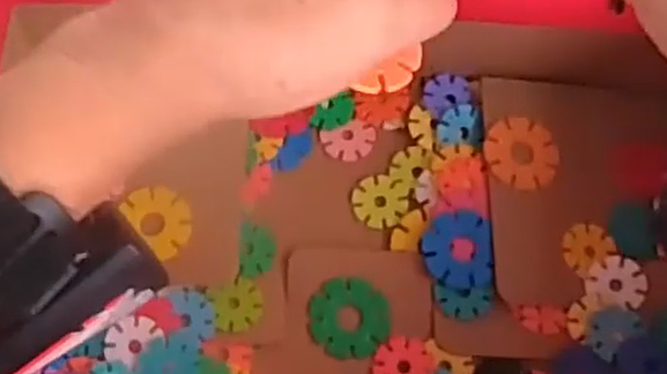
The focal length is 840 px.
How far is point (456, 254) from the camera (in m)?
0.455
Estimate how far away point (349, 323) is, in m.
0.460
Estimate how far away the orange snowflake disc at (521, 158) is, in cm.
47.4
